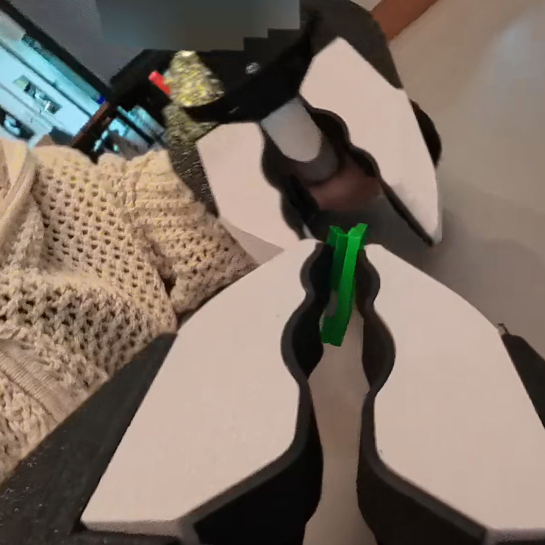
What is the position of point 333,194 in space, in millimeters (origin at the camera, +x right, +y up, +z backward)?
(32, 37, -243)

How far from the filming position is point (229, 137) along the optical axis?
207 millimetres

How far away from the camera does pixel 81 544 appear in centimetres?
6.4

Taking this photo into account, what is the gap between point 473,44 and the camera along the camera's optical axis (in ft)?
1.075

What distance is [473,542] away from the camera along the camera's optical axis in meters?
0.059

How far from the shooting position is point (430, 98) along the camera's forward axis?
1.072 ft

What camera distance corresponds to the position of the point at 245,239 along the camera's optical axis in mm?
183

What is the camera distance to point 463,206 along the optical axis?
230 millimetres

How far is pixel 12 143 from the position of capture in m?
0.404

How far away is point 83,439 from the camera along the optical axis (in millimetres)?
78
